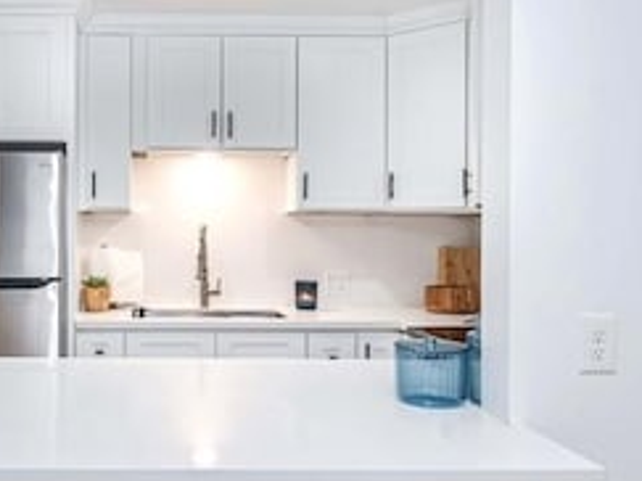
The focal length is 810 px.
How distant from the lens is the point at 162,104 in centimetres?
379

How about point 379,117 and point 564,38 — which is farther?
point 379,117

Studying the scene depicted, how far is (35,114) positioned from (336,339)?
1642 millimetres

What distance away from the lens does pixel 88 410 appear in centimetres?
156

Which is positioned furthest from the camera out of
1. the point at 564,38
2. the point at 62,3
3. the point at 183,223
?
the point at 183,223

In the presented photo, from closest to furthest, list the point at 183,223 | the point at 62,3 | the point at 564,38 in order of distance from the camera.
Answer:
the point at 564,38 < the point at 62,3 < the point at 183,223

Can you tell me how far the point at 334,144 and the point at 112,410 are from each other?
256 cm

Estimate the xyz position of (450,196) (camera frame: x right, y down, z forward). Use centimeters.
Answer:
(55, -19, 386)

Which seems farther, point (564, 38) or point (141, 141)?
point (141, 141)

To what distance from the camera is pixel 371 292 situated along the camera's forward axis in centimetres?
432

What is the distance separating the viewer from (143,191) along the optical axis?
4.13 m

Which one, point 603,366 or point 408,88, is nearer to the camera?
point 603,366

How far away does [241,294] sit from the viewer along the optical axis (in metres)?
4.20

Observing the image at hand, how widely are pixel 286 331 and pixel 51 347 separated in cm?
102

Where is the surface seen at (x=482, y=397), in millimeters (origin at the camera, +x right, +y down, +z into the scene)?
(323, 334, 1815)

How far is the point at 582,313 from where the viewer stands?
1.75 meters

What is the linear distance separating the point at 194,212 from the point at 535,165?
2.67 m

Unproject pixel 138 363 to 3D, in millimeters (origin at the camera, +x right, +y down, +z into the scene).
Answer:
(-495, 331, 2129)

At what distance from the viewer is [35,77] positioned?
342cm

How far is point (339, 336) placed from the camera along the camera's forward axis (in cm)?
362

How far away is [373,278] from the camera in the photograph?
14.2ft

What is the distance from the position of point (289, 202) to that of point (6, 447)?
2.87 metres

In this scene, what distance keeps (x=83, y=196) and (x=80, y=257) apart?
0.44 meters
